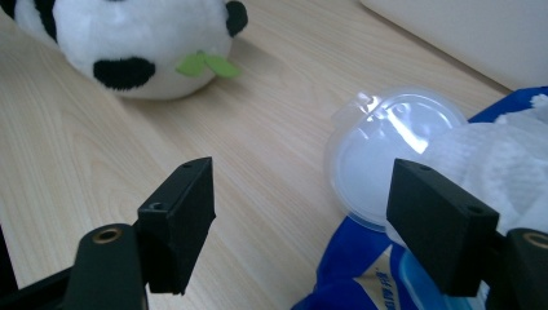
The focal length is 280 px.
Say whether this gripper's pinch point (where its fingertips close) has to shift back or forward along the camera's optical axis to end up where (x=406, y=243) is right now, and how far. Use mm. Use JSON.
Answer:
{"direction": "back", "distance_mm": 25}

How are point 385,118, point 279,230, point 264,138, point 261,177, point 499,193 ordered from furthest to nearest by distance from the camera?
point 264,138
point 261,177
point 279,230
point 385,118
point 499,193

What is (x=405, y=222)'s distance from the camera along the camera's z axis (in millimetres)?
89

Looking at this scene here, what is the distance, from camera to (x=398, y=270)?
0.119m

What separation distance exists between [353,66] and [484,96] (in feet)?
0.360

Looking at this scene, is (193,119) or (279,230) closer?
(279,230)

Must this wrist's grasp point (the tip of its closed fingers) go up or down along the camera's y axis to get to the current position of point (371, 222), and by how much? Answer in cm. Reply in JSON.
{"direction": "down", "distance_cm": 2.4}

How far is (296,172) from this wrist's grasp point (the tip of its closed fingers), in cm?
8.8

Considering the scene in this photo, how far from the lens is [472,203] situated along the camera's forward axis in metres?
0.069

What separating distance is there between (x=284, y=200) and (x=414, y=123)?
9.1 cm

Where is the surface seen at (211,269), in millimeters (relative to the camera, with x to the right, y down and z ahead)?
(-36, 66, 163)

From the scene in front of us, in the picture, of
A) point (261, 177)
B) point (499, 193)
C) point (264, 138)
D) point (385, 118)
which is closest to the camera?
point (499, 193)

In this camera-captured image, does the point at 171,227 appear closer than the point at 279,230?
Yes

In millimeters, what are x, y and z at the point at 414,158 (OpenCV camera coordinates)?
(73, 1, 144)

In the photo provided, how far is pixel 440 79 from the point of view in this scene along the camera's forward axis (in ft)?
0.802

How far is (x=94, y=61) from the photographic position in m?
0.195

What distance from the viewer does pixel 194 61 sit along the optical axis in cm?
21.8

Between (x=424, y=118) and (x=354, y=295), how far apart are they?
9.9 centimetres

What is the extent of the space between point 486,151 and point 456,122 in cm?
3.7

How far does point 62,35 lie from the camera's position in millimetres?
200

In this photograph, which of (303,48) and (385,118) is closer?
(385,118)

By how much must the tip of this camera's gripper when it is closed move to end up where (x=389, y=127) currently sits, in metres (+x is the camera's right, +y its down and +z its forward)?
(0.054, -0.024, 0.039)

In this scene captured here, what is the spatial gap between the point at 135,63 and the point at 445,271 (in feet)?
0.699

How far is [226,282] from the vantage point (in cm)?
15.9

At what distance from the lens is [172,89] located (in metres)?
0.231

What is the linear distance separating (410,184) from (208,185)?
0.065 meters

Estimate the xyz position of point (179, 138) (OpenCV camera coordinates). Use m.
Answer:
(-0.076, -0.014, 0.228)
